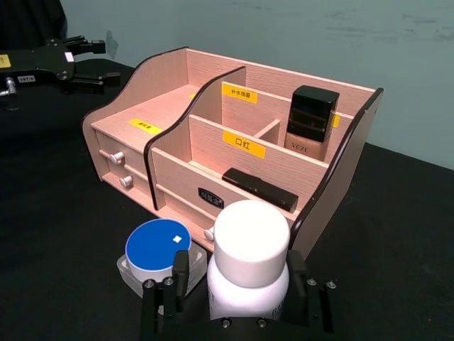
The width of the square black cap is 3.5 cm.
The distance from the camera to the square black cap is 24.3 cm.
